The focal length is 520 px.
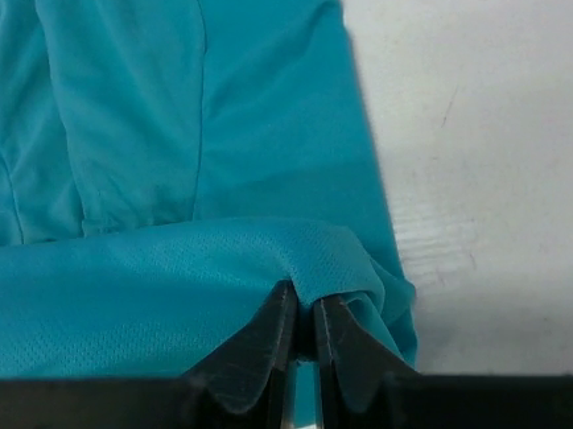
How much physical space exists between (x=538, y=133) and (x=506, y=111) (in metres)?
0.017

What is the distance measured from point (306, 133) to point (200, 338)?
0.425 ft

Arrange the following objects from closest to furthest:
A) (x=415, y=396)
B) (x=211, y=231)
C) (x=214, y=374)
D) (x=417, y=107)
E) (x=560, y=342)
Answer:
(x=415, y=396)
(x=214, y=374)
(x=211, y=231)
(x=560, y=342)
(x=417, y=107)

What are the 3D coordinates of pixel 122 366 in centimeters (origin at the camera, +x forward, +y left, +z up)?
(15.7, 4.9, -4.6)

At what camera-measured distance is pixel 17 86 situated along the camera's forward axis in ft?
0.992

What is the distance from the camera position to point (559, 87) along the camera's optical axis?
0.229 m

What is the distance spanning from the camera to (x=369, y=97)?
0.834 feet

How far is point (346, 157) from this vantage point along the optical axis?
0.817 ft

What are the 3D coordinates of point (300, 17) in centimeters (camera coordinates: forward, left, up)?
(26.2, -0.7, 9.8)

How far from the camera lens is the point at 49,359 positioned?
0.534 ft

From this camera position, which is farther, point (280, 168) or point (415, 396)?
point (280, 168)

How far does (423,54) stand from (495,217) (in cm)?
8.6

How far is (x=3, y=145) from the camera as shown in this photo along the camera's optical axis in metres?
0.301

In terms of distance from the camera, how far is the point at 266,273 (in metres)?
0.150

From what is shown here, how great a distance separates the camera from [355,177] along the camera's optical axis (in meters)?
0.246

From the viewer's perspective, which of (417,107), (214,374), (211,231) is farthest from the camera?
(417,107)

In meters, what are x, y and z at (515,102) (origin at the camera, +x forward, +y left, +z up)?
(0.234, -0.105, 0.051)

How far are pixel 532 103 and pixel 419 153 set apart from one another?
5.5cm

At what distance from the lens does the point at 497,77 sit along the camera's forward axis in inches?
9.37

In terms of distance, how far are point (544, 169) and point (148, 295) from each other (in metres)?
0.176

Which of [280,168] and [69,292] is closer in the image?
[69,292]

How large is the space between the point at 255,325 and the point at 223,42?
200mm
